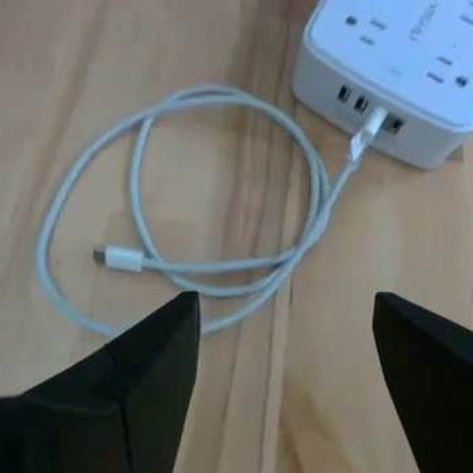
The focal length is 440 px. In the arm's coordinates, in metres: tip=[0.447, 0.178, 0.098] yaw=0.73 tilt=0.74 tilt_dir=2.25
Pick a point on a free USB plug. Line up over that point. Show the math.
Free USB plug: pixel (116, 257)
Going straight down, the gripper lands at: (269, 355)
Offset right in the image ≈ -0.073 m
Offset up in the image ≈ 0.043 m
Image right, in the arm's axes = (cos(yaw), sin(yaw)) = (cos(0.73), sin(0.73)) = (0.745, 0.667)
Image up, in the arm's axes = (-sin(yaw), cos(yaw)) = (-0.667, 0.745)
Move = offset right × image right + offset up × image up = -0.073 × (0.745, 0.667) + 0.043 × (-0.667, 0.745) = (-0.083, -0.017) m
Goal = tip + move = (0.447, 0.178) + (-0.083, -0.017) = (0.364, 0.161) m
Length of the move = √((-0.083)² + (-0.017)²) = 0.085 m
Lined up already (within 0.02 m)? 0.085 ≥ 0.02, so no
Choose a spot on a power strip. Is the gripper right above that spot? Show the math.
Power strip: pixel (413, 67)
Going straight down, the gripper lands at: (269, 355)
Offset right in the image ≈ 0.068 m
Offset up in the image ≈ 0.131 m
Image right, in the arm's axes = (cos(yaw), sin(yaw)) = (cos(0.73), sin(0.73)) = (0.745, 0.667)
Image up, in the arm's axes = (-sin(yaw), cos(yaw)) = (-0.667, 0.745)
Move = offset right × image right + offset up × image up = 0.068 × (0.745, 0.667) + 0.131 × (-0.667, 0.745) = (-0.037, 0.143) m
Goal = tip + move = (0.447, 0.178) + (-0.037, 0.143) = (0.410, 0.321) m
Length of the move = √((-0.037)² + 0.143²) = 0.148 m
Lined up (within 0.02 m)? 0.148 ≥ 0.02, so no
